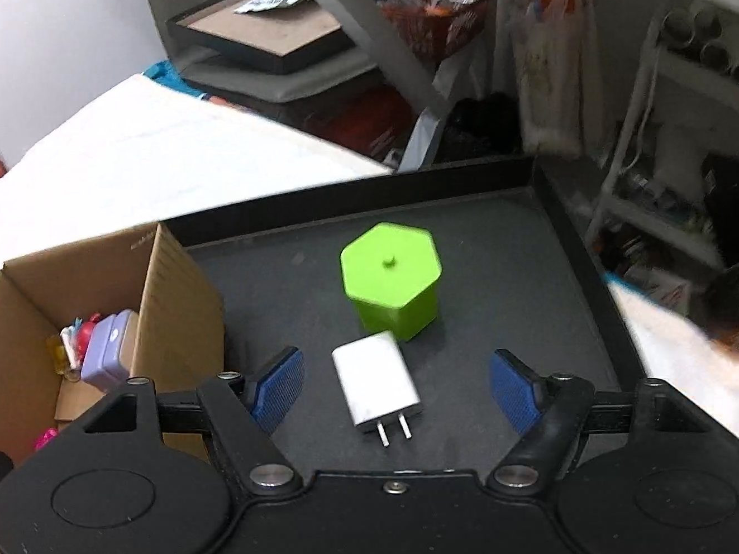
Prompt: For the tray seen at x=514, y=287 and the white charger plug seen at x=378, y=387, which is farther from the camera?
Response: The tray is the farther one.

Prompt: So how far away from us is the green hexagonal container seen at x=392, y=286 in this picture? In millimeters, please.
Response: It's 208 millimeters away.

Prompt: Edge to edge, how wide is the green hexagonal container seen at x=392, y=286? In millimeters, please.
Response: That'd be about 50 millimeters.

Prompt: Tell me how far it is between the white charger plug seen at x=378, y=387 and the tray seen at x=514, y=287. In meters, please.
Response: Best guess: 0.108 meters.

